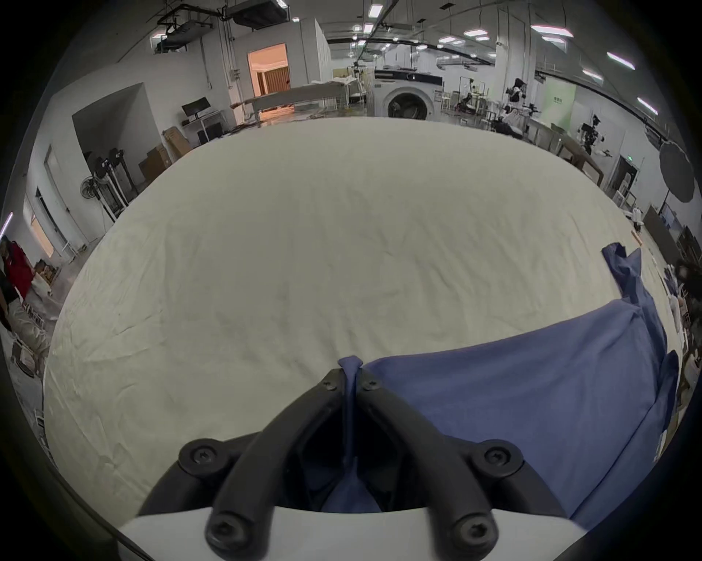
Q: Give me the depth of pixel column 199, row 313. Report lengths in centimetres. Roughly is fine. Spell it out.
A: Fifteen centimetres.
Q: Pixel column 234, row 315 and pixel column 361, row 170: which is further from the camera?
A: Pixel column 361, row 170.
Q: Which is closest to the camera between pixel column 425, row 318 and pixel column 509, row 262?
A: Pixel column 425, row 318.
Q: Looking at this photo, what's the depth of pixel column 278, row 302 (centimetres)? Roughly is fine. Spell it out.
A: Fifteen centimetres.
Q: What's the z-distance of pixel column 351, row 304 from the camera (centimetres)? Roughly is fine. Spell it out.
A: Fifteen centimetres.
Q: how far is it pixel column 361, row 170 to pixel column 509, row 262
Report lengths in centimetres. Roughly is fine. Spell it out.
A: Twenty-four centimetres.
